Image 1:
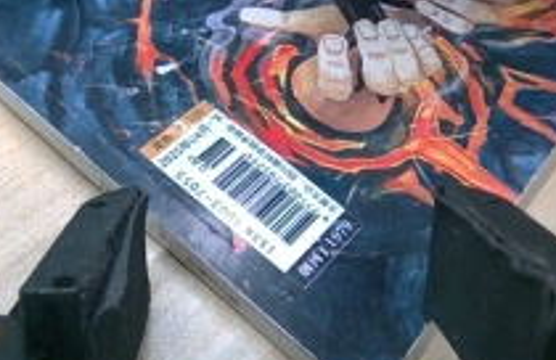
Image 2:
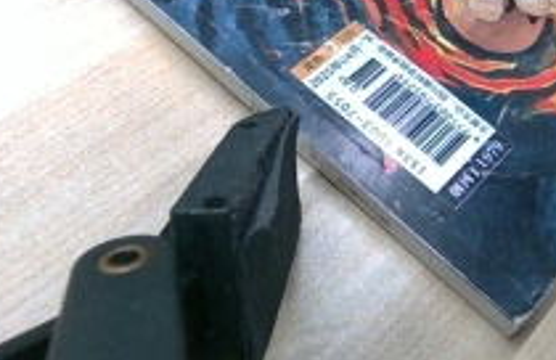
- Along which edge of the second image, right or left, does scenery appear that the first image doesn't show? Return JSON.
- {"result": "left"}
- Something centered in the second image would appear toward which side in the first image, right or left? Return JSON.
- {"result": "left"}
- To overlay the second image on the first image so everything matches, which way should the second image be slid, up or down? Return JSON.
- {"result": "down"}
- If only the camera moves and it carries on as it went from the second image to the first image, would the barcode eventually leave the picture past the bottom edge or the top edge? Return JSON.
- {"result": "the bottom edge"}
